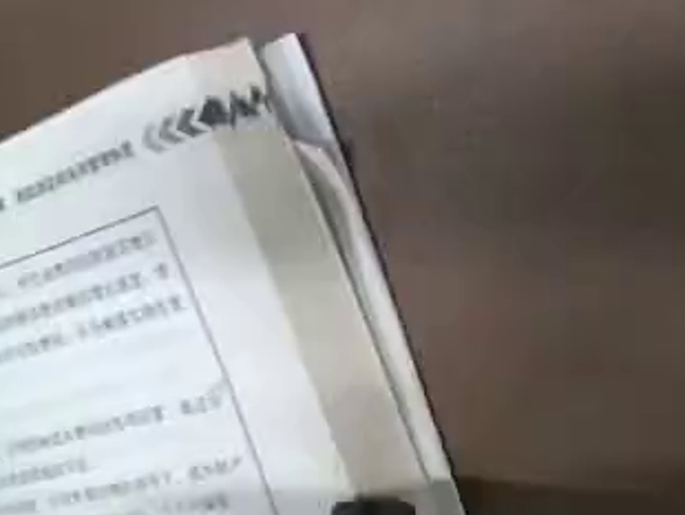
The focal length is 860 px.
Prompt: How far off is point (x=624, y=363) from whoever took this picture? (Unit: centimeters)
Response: Roughly 13.1 cm.

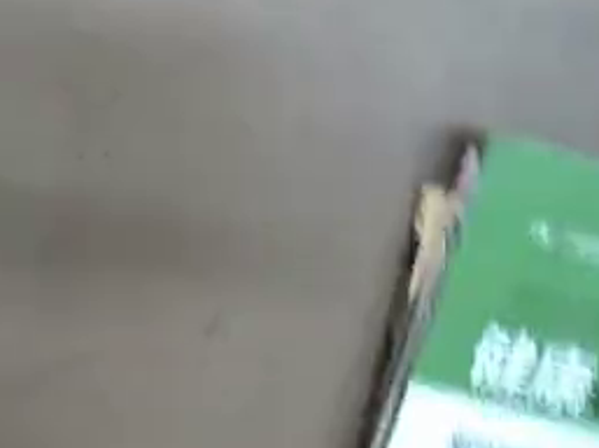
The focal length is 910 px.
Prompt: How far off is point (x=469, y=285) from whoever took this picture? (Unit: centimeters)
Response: Roughly 38.6 cm.

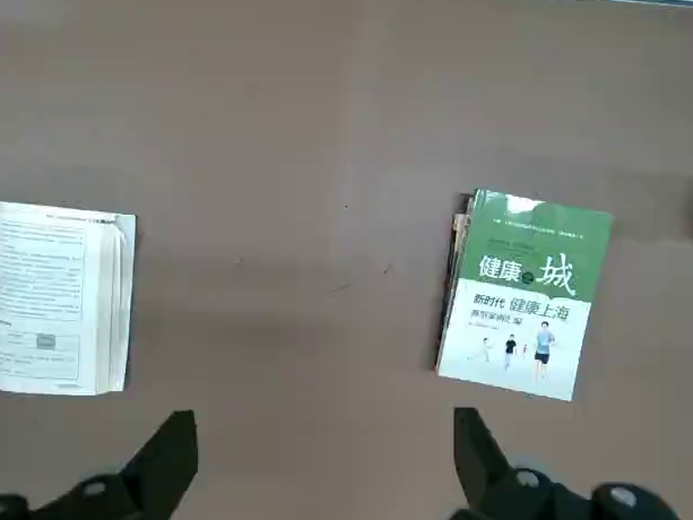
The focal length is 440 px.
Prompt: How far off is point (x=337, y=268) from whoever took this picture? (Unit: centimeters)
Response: Roughly 58.2 cm.

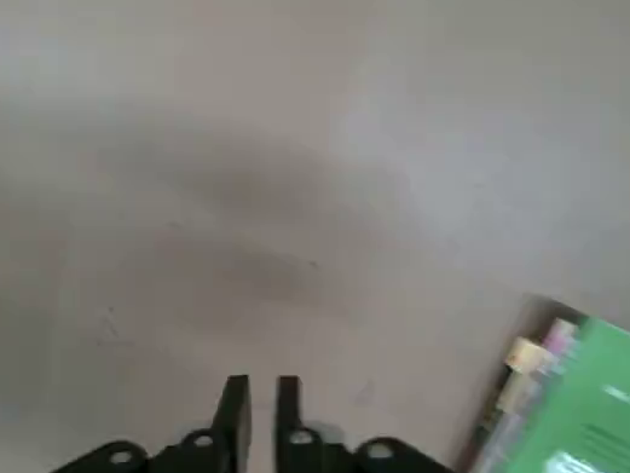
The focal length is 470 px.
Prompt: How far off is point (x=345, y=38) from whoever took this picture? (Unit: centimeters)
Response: Roughly 30.3 cm.

